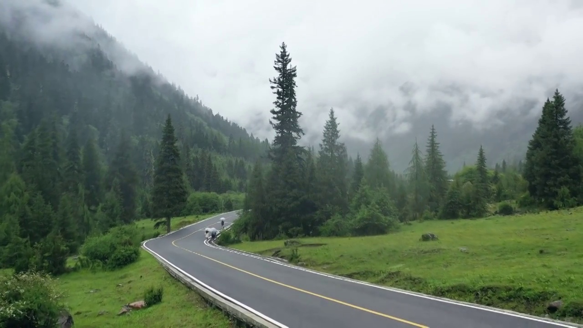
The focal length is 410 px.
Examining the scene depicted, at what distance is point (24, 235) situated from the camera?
143ft

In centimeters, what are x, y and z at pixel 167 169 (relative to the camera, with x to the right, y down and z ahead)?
(-1806, 76, 5919)

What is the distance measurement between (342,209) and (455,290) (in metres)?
33.4

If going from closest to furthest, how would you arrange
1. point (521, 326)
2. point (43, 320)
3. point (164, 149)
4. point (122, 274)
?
point (521, 326), point (43, 320), point (122, 274), point (164, 149)

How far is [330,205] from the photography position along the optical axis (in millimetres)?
44875

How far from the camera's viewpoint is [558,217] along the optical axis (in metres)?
29.7

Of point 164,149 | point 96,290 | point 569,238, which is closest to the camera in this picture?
point 569,238

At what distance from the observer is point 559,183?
4169 cm

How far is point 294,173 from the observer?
4447 centimetres

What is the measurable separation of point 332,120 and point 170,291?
45.3 metres

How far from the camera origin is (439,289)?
48.1ft

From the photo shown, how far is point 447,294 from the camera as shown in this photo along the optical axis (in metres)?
14.1

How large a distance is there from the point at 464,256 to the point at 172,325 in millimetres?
13725

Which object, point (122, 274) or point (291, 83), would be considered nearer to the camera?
point (122, 274)

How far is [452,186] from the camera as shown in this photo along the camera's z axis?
178 feet

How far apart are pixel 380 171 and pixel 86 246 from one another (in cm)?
4863

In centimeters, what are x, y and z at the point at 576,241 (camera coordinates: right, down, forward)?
(1344, 364, 1912)

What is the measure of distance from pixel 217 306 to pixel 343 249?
13.2 metres

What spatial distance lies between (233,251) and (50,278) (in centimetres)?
2069

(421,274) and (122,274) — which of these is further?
(122,274)

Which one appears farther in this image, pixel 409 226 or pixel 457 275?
pixel 409 226

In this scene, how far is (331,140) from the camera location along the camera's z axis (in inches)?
2324

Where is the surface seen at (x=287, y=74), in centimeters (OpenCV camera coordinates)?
(-46, -1059, 4822)
